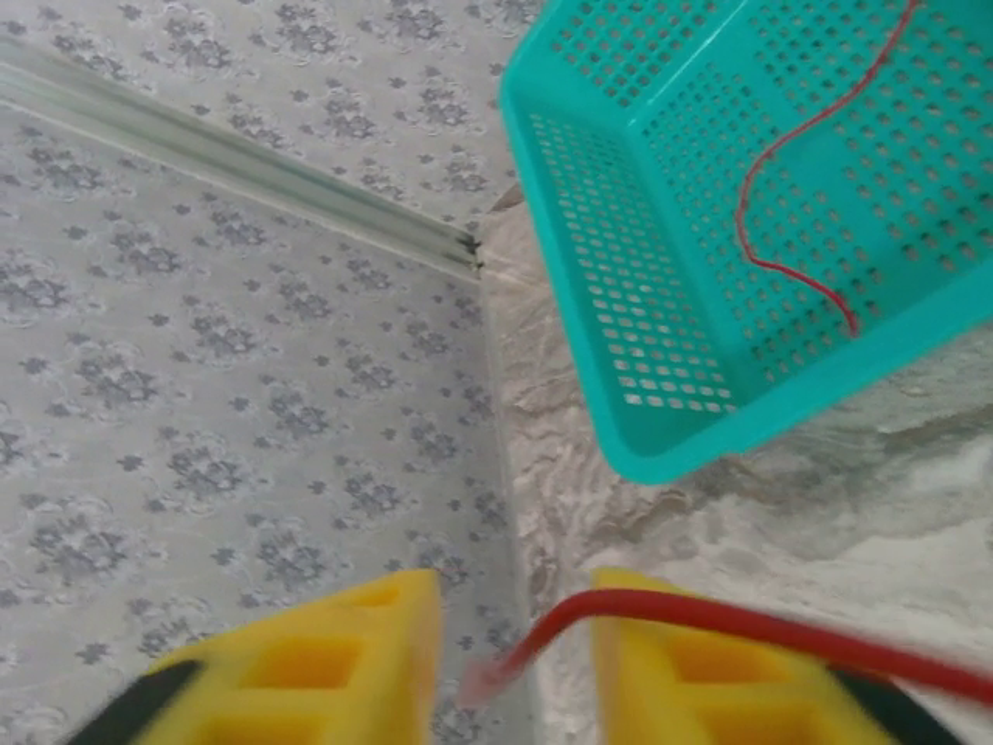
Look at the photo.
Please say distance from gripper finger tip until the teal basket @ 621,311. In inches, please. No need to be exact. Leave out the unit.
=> 11
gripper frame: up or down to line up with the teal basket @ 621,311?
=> down
